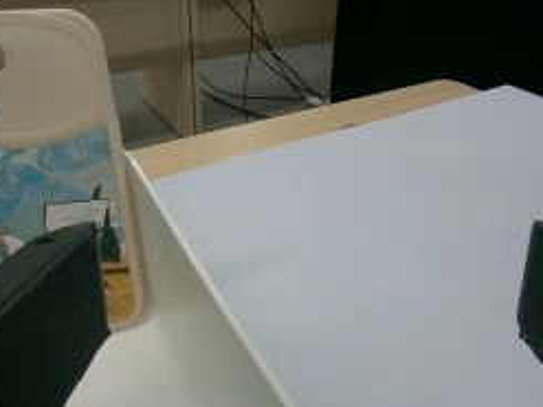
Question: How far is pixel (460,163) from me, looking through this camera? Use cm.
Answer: Approximately 46.4 cm

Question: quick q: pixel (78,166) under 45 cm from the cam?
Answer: Yep

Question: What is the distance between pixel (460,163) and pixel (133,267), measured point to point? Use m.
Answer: Approximately 0.337 m

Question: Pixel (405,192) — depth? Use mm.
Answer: Approximately 418 mm

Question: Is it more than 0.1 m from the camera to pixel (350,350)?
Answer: Yep

